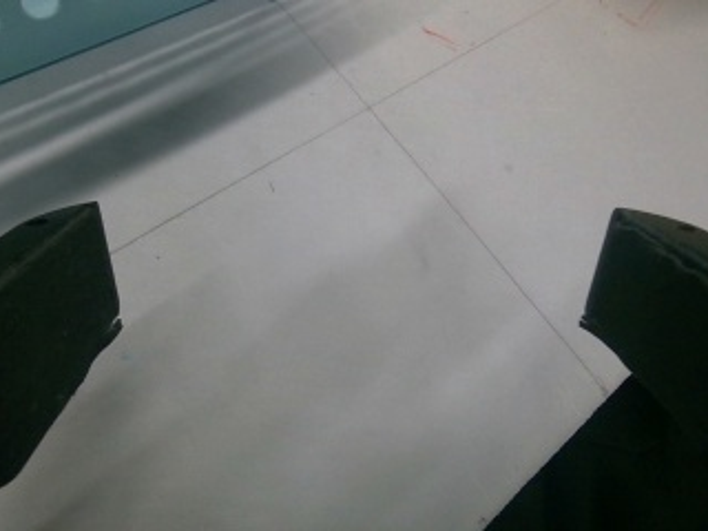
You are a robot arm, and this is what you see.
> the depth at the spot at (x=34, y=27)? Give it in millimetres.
approx. 116 millimetres
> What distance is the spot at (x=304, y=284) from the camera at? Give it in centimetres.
approx. 12.9 centimetres
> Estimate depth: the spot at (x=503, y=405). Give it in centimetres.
approx. 13.0 centimetres
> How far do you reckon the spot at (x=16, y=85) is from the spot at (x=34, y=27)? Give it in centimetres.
approx. 1.9 centimetres
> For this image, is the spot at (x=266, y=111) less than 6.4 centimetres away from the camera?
no
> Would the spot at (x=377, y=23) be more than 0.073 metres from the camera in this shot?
yes
